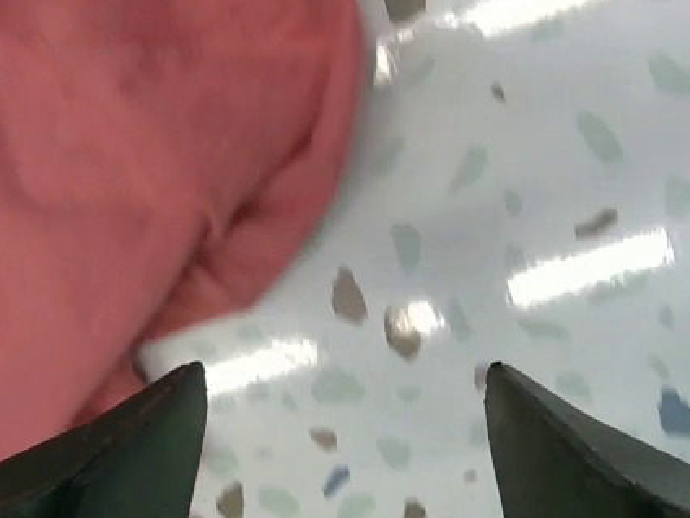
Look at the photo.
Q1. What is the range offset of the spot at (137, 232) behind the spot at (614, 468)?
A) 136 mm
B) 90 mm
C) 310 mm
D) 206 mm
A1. A) 136 mm

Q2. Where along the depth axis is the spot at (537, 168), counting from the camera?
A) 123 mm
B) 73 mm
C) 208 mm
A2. C) 208 mm

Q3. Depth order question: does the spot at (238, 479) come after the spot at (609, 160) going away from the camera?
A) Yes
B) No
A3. A) Yes

